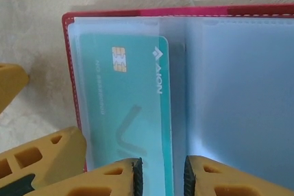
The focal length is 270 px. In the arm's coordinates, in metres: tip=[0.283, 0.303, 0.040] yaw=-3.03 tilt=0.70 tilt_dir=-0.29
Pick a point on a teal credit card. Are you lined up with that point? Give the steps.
Teal credit card: at (130, 128)
Going straight down, the gripper lands at: (197, 145)
Offset right in the picture ~ -0.032 m
Offset up in the picture ~ 0.002 m
Picture right, in the arm's axes = (cos(yaw), sin(yaw)) = (cos(-3.03), sin(-3.03)) = (-0.994, -0.111)
Picture up, in the arm's axes = (-sin(yaw), cos(yaw)) = (0.111, -0.994)
Move = offset right * picture right + offset up * picture up = -0.032 * (-0.994, -0.111) + 0.002 * (0.111, -0.994) = (0.032, 0.002) m
Target = tip + move = (0.283, 0.303) + (0.032, 0.002) = (0.315, 0.305) m
Length of the move = sqrt(0.032**2 + 0.002**2) = 0.032 m
Lined up (within 0.02 m)? 0.032 >= 0.02, so no
